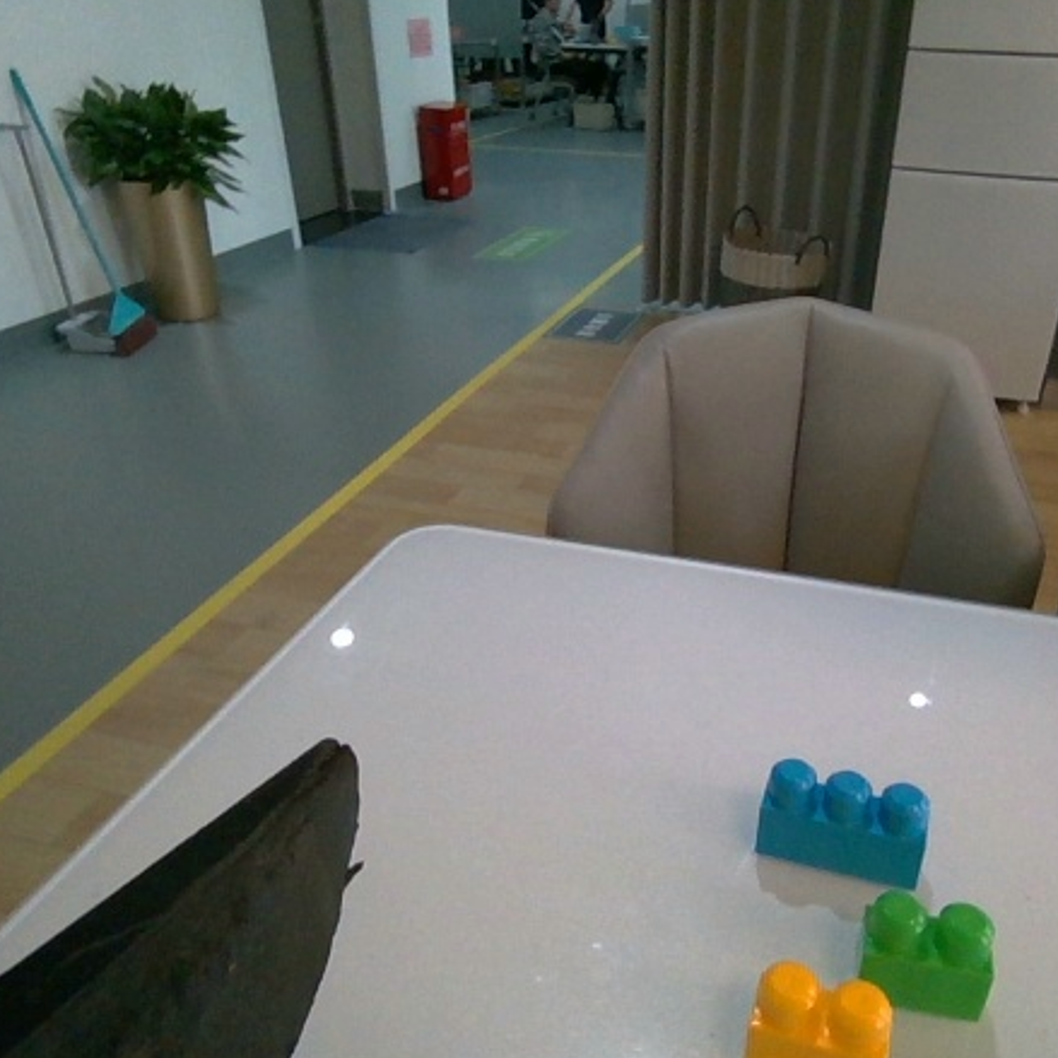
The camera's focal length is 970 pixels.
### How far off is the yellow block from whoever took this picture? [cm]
42.8 centimeters

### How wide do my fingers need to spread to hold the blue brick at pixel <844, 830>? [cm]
6.0 centimeters

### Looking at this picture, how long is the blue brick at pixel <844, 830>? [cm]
9.2 centimeters

